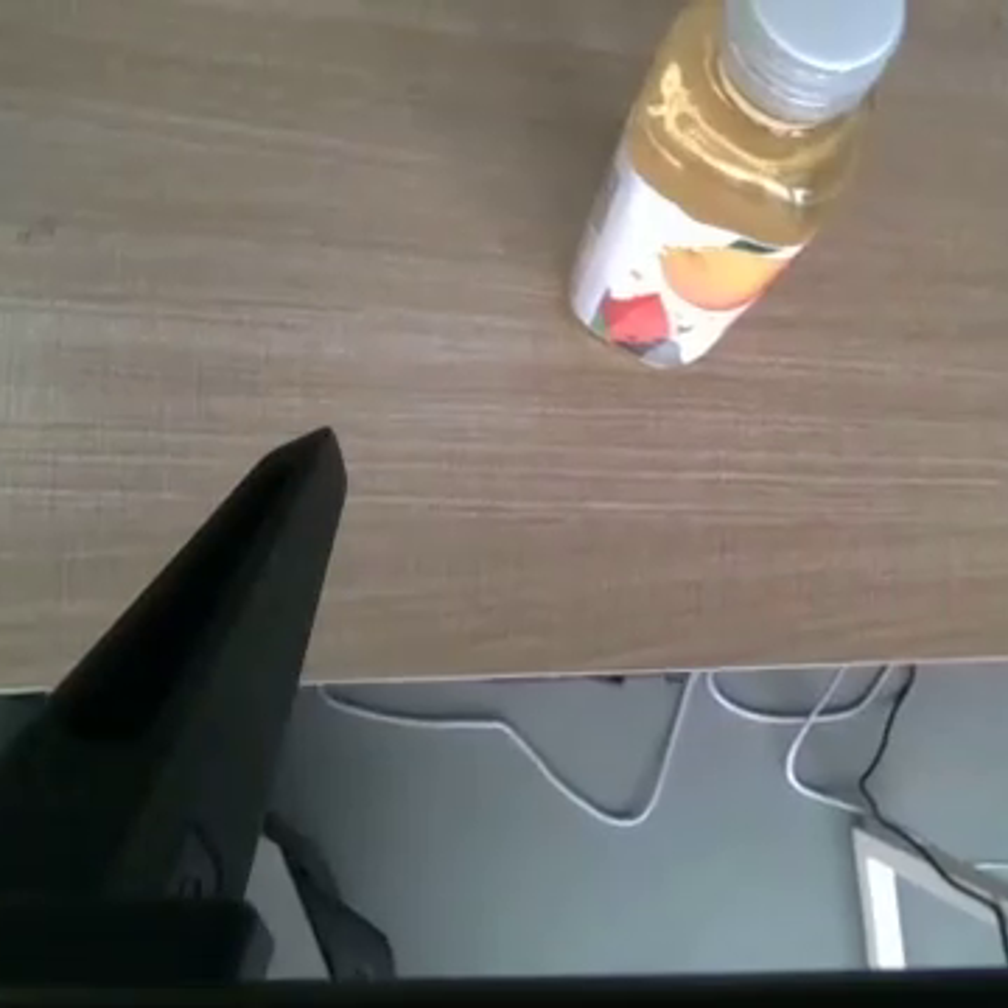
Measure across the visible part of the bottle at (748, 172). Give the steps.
Actual size ≈ 5.9 cm
Edges: (628, 126), (832, 204)
Apparent size = √((832 - 628)² + (204 - 126)²) = 218 px
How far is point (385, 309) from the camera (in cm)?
35.6
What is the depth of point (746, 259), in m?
0.262
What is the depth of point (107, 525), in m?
0.322
